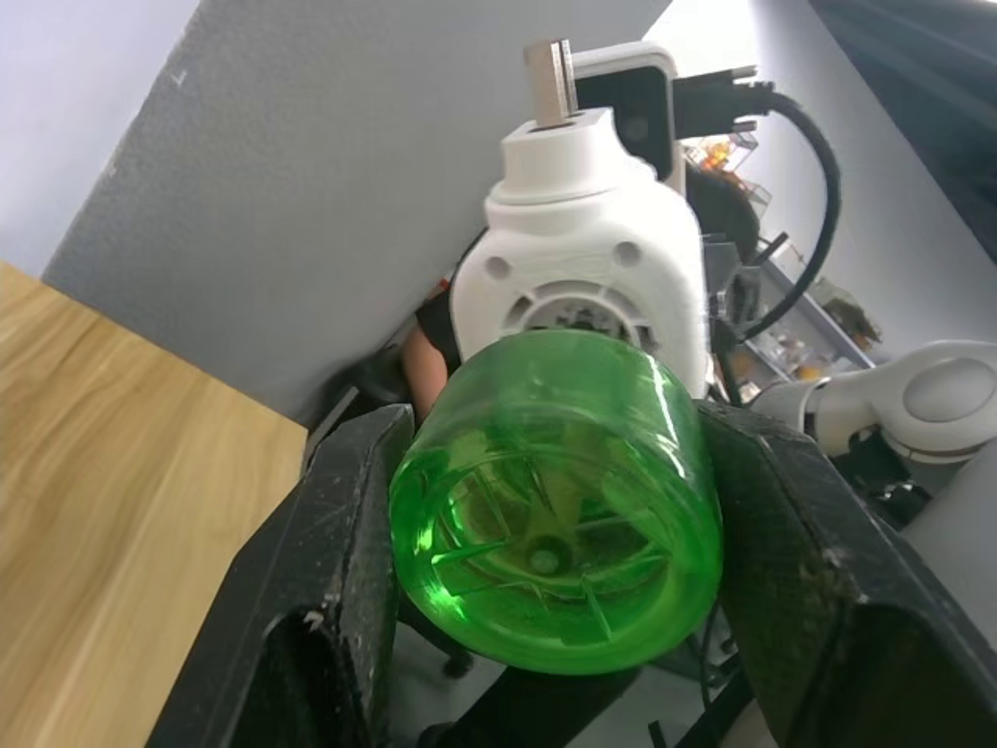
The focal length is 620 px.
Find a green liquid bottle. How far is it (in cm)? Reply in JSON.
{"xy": [555, 515], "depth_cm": 8.1}
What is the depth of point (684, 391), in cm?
9.6
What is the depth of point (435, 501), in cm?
8.1
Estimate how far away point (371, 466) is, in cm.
7.8
